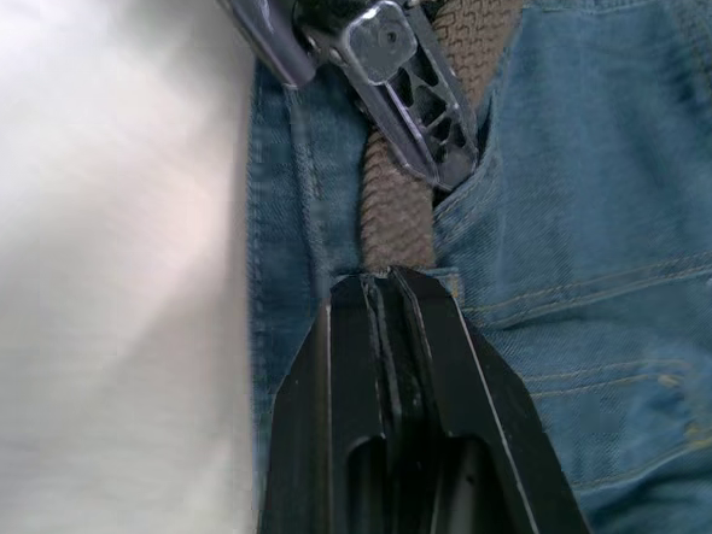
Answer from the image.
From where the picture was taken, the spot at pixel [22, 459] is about 4 in away.
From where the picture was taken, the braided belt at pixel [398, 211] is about 5 in away.
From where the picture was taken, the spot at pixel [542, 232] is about 7 in away.
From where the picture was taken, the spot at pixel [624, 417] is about 7 in away.
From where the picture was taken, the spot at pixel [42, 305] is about 4 in away.
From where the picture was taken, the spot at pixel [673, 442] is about 8 in away.
